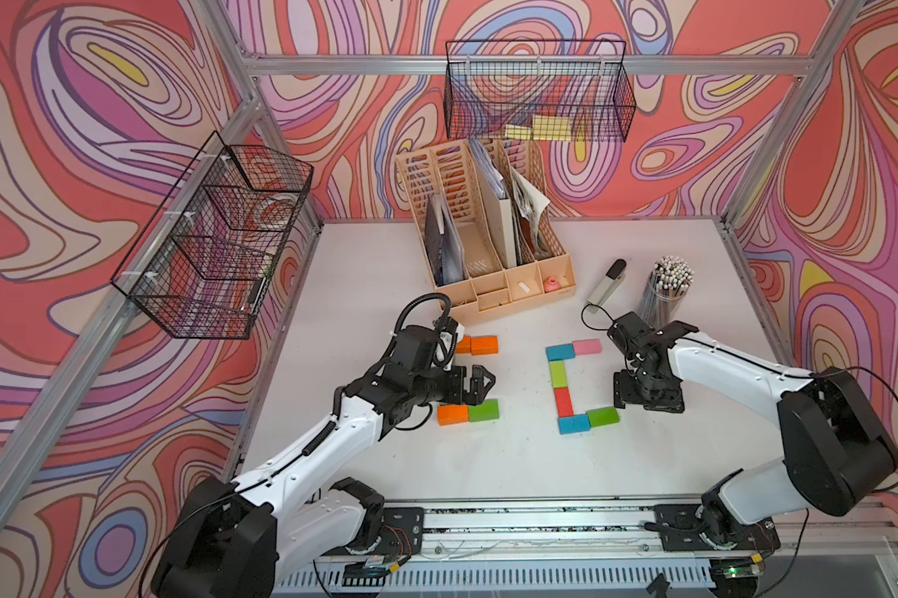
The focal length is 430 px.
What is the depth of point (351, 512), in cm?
61.4
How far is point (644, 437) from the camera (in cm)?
86.8
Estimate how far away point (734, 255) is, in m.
1.193
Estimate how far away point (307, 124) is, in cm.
103.0
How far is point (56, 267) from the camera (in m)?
0.544
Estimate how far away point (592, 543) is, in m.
0.741
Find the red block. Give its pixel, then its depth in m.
(564, 402), 0.892 m
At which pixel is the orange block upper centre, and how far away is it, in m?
(489, 344), 0.971 m
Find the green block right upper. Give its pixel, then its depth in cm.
(489, 410), 87.6 cm
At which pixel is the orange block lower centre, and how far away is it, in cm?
(447, 415), 86.2 cm
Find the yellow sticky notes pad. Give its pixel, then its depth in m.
(533, 131), 0.867 m
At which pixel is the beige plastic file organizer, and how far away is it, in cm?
(492, 247), 105.1 cm
